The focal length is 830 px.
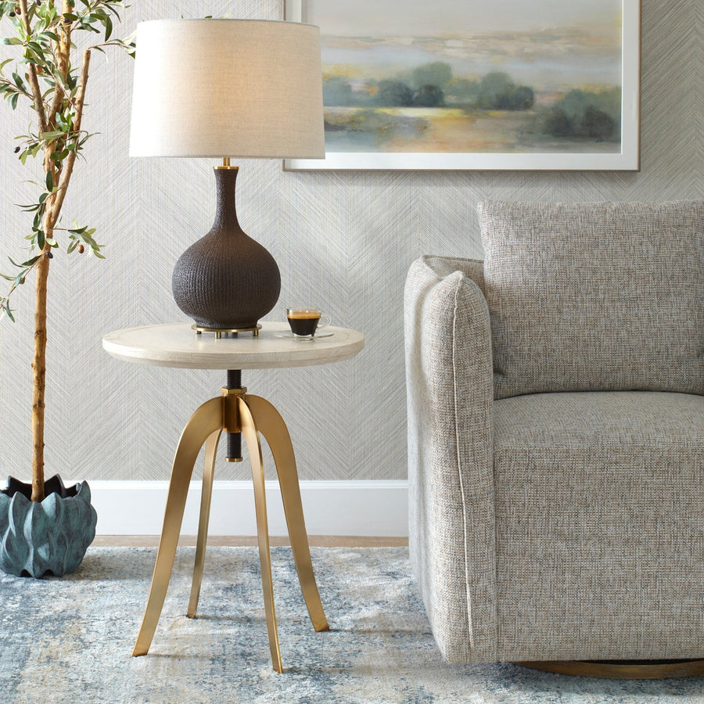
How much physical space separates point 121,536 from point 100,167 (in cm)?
108

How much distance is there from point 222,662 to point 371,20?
5.63 feet

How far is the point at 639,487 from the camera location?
60.5 inches

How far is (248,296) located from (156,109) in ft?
1.36

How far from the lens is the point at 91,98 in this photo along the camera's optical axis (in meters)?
2.37

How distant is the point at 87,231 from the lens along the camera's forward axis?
7.18 feet

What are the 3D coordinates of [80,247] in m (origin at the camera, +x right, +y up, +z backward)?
(-0.65, 0.25, -1.98)

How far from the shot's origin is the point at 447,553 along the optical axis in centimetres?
156

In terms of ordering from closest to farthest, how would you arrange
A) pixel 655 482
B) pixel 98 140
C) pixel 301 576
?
pixel 655 482 → pixel 301 576 → pixel 98 140

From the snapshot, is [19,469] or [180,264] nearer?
[180,264]

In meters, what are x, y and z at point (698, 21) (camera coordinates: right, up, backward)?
(0.97, 0.93, -2.33)

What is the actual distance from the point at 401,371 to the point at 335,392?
0.67 ft

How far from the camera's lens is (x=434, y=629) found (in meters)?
1.62

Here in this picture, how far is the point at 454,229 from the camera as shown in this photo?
2416mm

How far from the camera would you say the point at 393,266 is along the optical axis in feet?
7.95

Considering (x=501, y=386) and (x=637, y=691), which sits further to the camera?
(x=501, y=386)

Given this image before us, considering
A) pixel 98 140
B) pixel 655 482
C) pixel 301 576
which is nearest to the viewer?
pixel 655 482

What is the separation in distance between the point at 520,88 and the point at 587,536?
1.36 m

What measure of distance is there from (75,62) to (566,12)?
1391mm

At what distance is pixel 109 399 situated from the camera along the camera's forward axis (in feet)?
8.06

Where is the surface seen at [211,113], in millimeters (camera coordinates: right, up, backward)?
(-274, 466, -1620)

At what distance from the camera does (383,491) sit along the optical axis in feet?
8.10
